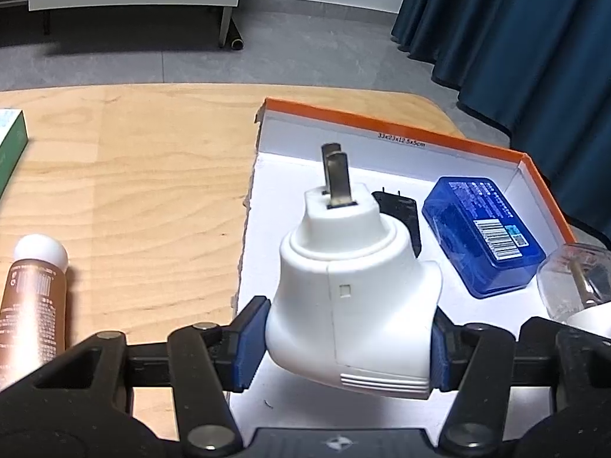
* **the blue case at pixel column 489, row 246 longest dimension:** 9.9 centimeters
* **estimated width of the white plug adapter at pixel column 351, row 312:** 4.9 centimeters
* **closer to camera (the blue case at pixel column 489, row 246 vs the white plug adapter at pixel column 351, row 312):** the white plug adapter
